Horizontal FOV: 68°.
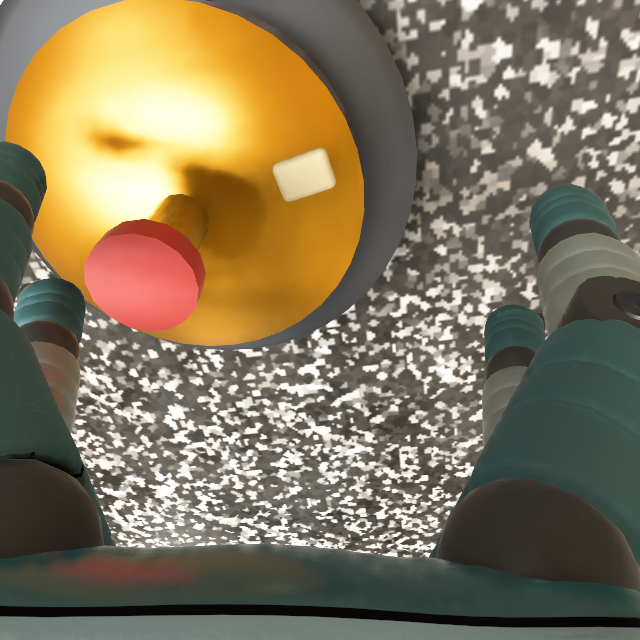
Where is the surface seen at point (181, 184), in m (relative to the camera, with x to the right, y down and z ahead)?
(-0.040, -0.039, 0.136)

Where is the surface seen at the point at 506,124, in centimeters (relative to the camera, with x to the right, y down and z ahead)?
(7.2, -7.5, 18.2)

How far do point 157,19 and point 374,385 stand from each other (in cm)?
19.1

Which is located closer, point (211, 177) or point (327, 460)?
point (211, 177)

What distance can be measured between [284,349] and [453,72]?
143 mm

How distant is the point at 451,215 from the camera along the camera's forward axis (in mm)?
203

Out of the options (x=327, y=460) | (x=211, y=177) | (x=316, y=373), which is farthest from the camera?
(x=327, y=460)

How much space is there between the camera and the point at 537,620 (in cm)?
3.4

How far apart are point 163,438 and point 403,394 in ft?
0.470

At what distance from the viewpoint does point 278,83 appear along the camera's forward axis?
0.127 meters

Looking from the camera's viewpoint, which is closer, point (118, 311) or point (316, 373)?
point (118, 311)

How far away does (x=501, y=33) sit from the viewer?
6.52 inches

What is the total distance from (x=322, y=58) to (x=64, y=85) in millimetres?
73

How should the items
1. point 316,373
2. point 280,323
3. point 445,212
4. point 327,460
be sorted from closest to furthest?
point 280,323 < point 445,212 < point 316,373 < point 327,460

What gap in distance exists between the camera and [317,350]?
24.4 cm

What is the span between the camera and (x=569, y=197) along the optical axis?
0.108 meters

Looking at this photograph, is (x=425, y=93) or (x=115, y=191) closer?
(x=115, y=191)

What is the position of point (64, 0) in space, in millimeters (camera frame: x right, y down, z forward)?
(-73, -92, 136)

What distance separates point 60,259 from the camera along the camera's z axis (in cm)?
15.7

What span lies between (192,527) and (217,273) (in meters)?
0.248

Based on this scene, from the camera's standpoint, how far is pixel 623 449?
2.02 inches

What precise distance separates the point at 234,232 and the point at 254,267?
14 millimetres

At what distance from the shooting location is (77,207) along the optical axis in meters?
0.143
